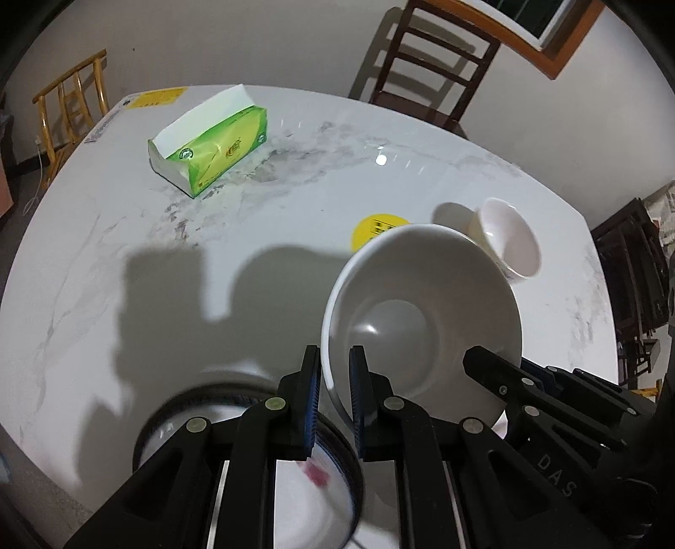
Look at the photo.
green tissue pack position in the image: (x=209, y=154)
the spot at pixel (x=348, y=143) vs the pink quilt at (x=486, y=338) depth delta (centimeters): Can't see any pink quilt
